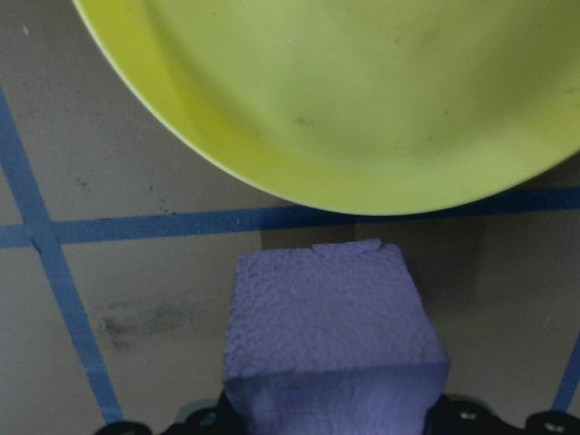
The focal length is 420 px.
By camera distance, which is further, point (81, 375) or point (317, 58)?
point (81, 375)

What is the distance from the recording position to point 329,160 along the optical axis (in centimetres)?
14.5

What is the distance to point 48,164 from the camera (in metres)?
0.150

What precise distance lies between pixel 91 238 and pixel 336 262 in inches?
3.91

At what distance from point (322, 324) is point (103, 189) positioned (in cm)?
9.8

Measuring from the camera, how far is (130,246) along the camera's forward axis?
0.550 feet

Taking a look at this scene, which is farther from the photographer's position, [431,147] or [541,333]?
[541,333]

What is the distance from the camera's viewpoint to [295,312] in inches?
4.59

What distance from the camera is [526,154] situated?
13.9 centimetres

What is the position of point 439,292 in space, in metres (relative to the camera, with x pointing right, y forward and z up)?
(0.065, 0.186, -0.034)

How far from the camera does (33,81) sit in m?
0.137

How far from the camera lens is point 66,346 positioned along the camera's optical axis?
0.191 m

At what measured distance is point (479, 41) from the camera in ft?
0.440

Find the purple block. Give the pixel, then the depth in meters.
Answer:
(331,340), 0.109 meters

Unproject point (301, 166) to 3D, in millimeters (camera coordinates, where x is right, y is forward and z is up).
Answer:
(3, 142, 17)

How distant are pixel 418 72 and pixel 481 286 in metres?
0.102

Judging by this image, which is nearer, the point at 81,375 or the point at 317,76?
the point at 317,76

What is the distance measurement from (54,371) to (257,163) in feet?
0.489
